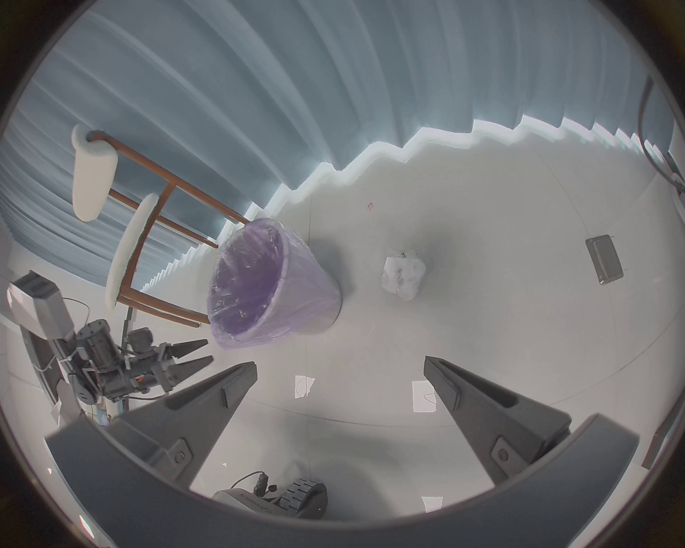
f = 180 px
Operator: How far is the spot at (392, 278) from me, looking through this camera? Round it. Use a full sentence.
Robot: The depth of the spot at (392, 278) is 14 inches.
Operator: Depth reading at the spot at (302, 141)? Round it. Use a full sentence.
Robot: The distance between the lens and the spot at (302, 141) is 22 inches.
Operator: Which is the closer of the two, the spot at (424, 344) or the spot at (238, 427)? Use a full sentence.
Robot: Of the spot at (424, 344) and the spot at (238, 427), the camera is closer to the spot at (424, 344).
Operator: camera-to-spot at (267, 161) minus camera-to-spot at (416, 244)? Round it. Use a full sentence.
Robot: The front-to-back separation from the spot at (416, 244) back to the spot at (267, 161) is 4 inches.
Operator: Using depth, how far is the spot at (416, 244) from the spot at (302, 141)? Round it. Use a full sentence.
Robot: The distance from the spot at (416, 244) to the spot at (302, 141) is 21 inches.
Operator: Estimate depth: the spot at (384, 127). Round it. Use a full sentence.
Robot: The spot at (384, 127) lies at roughly 19 inches from the camera.
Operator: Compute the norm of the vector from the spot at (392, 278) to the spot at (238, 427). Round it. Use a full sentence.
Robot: The 3D distance between the spot at (392, 278) and the spot at (238, 427) comes to 28 inches.
